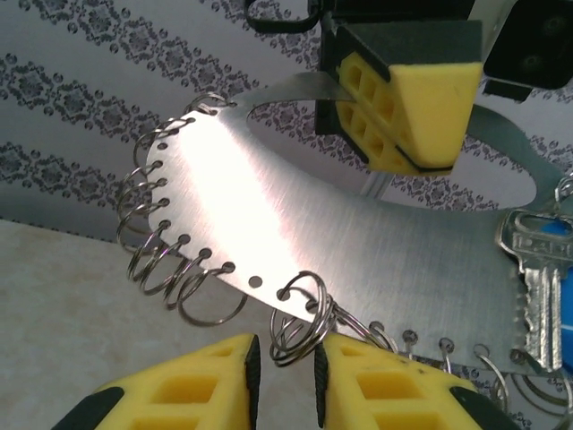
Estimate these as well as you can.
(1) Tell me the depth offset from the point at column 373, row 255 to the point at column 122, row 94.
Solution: How much farther the point at column 122, row 94 is than the point at column 373, row 255 from the camera: 48.0 cm.
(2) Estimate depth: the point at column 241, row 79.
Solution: The distance between the lens and the point at column 241, row 79 is 65.8 cm.
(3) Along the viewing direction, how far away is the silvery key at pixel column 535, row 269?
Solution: The distance between the camera and the silvery key at pixel column 535, row 269 comes out to 10.6 cm.
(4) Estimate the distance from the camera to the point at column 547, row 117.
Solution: The depth of the point at column 547, row 117 is 61.0 cm.
